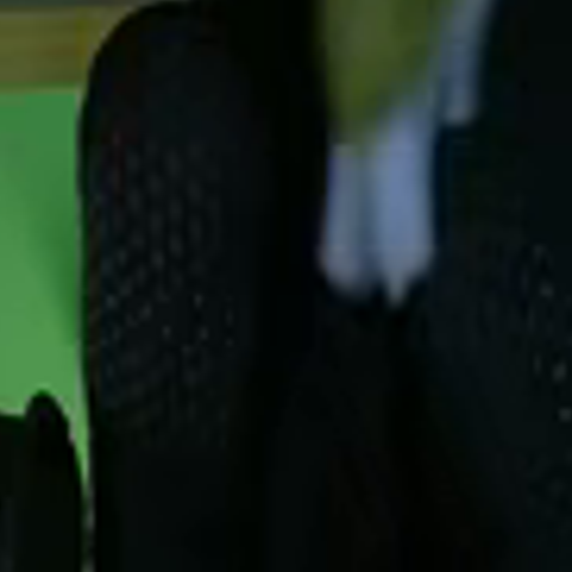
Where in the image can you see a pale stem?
[380, 216]

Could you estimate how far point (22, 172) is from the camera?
1.188m

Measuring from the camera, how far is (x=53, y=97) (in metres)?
1.232

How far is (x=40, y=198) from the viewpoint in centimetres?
121.3

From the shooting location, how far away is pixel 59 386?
1.229m
